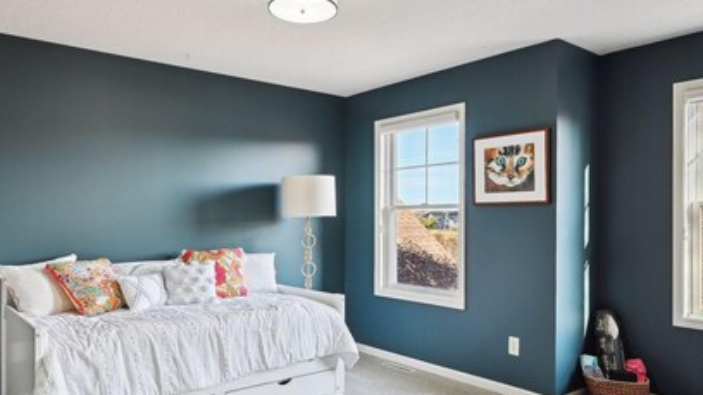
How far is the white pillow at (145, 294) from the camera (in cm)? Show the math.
Edges: (121, 292), (166, 292)
Physical size ~ 28.4 cm
Size in pixels = 166 - 121 = 45 px
Focal length ~ 550 px
Depth = focal length * physical size / size in pixels = 550 * 28.4 / 45 = 347.1 cm
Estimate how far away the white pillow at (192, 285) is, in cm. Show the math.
Edges: (164, 283), (216, 283)
Physical size ~ 35.6 cm
Size in pixels = 216 - 164 = 52 px
Depth = focal length * physical size / size in pixels = 550 * 35.6 / 52 = 376.5 cm
